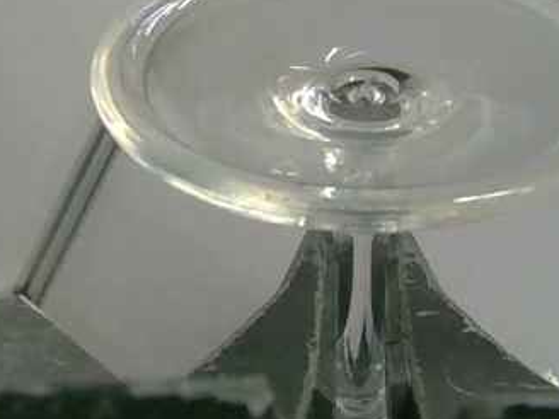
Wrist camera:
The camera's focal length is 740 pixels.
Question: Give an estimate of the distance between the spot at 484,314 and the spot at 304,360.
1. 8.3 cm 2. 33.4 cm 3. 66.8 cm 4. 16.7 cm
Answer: 3

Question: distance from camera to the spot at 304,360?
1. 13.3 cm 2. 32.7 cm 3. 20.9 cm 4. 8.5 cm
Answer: 4

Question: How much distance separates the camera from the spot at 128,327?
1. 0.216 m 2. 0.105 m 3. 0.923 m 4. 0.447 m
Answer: 3

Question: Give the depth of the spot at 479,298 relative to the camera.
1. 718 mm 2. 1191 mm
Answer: 1

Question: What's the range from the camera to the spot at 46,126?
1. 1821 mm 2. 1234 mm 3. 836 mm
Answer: 3

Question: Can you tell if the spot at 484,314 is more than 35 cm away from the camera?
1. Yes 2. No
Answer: 1

